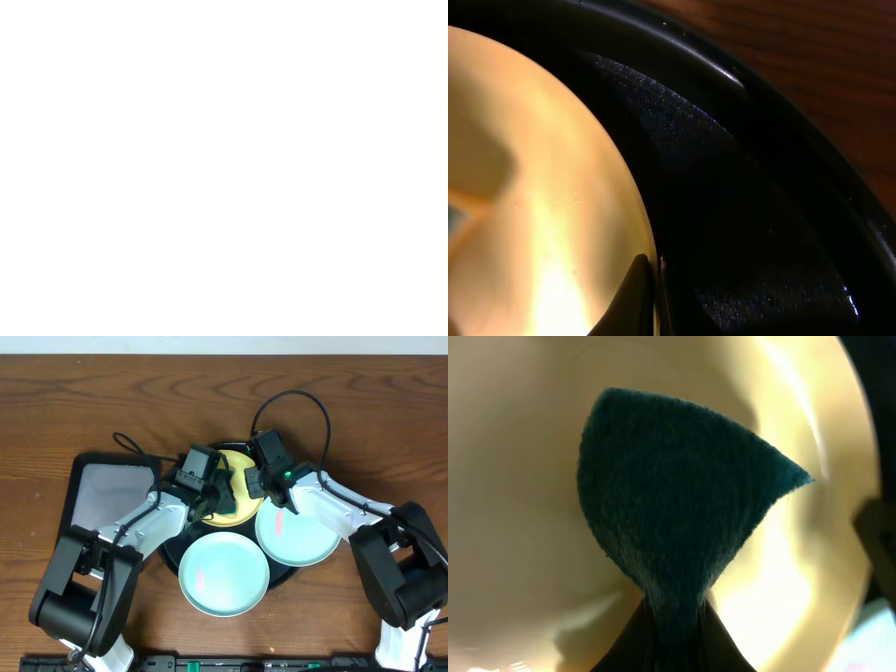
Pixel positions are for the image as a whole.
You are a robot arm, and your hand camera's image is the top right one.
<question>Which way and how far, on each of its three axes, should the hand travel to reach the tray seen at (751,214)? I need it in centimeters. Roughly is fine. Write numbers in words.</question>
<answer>four centimetres right / one centimetre up / two centimetres forward</answer>
